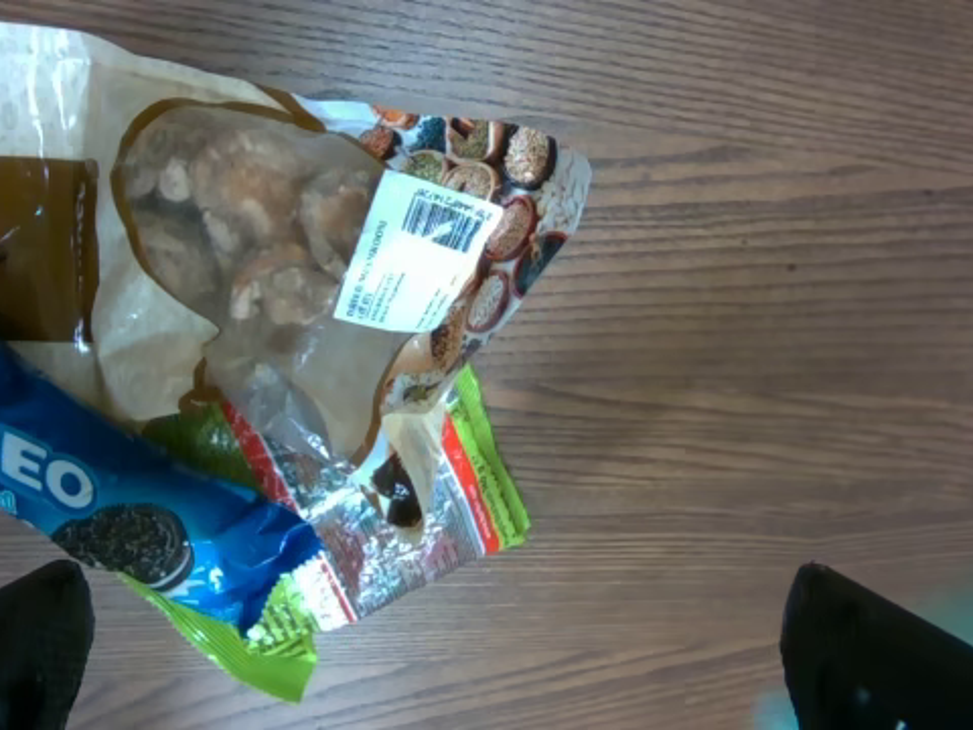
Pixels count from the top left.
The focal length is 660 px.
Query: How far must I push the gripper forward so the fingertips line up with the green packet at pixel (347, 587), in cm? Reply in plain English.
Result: Along the tool axis, the green packet at pixel (347, 587) sits beyond the tool tip by 14.4 centimetres.
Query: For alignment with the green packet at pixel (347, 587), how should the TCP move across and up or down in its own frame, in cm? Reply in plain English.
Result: The alignment correction needed for the green packet at pixel (347, 587) in the gripper frame is 3.5 centimetres left and 13.9 centimetres down.
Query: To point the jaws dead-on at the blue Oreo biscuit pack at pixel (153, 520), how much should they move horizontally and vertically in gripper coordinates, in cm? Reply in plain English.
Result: To line the gripper up with the blue Oreo biscuit pack at pixel (153, 520) in its own frame, it should move 9.4 centimetres left and 7.2 centimetres down.
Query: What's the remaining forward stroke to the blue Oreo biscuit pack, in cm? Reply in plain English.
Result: For the fingertips to be even with the blue Oreo biscuit pack, the arm must advance 10.6 centimetres.
